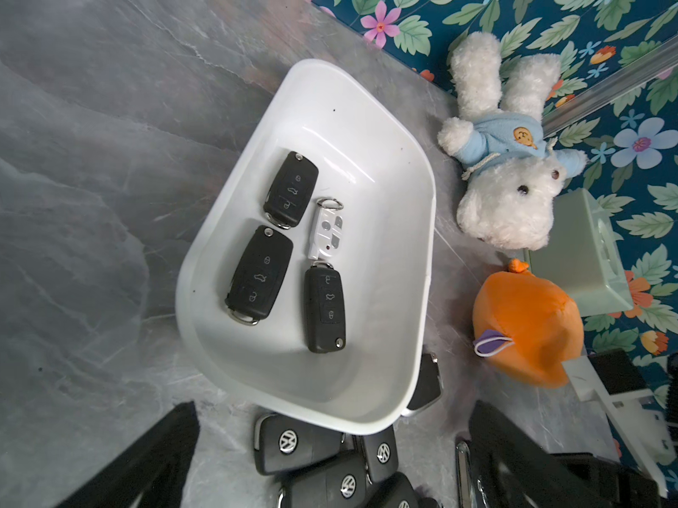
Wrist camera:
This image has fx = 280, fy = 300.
Report fingertip-to-black car key at (289, 193) range.

17.8 centimeters

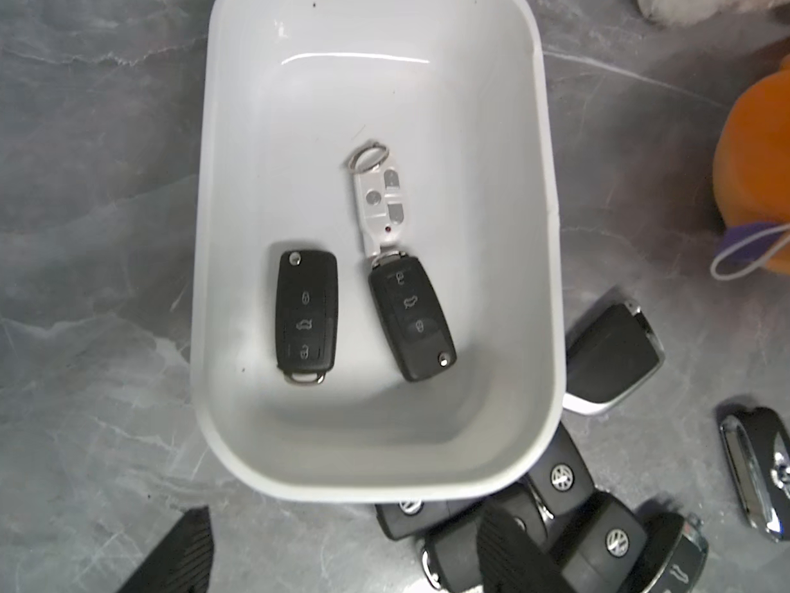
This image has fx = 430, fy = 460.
Report fingertip-to-black car key at (307, 307) range.

14.5 centimeters

